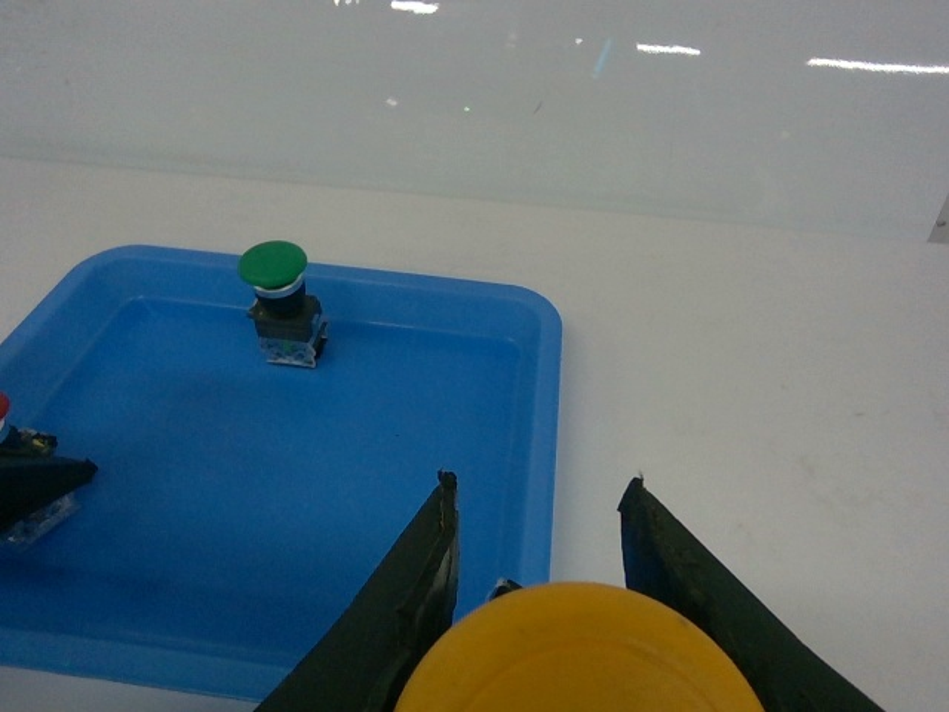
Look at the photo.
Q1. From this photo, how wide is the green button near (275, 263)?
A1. 1.5 inches

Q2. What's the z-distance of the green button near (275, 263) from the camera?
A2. 13.2 inches

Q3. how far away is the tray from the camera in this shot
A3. 12.8 inches

